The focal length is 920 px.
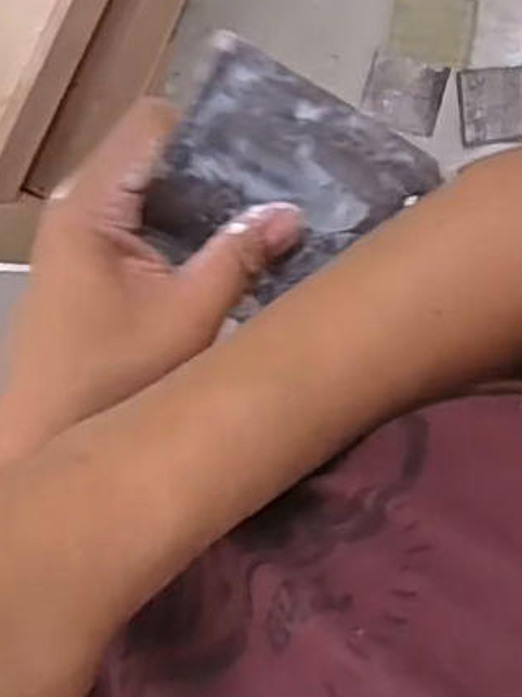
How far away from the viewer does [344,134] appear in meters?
0.34

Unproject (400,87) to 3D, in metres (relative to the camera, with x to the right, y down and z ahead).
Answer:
(0.221, -0.415, 1.412)

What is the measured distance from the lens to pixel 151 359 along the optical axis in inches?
12.86

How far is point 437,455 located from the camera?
0.27 metres

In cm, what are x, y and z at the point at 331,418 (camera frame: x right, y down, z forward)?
(2.2, 2.0, 28.8)

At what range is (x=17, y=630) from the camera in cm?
22.9

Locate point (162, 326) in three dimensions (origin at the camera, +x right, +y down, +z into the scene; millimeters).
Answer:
(-34, -9, 330)

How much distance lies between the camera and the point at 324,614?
24.7cm

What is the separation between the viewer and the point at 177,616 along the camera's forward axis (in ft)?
1.01

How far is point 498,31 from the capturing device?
1401 millimetres

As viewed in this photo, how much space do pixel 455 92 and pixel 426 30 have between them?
0.372 ft

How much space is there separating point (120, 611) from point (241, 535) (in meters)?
0.06

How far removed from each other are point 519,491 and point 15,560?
12.4 cm

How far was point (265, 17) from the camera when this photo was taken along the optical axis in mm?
1367

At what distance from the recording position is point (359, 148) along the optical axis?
1.125 feet
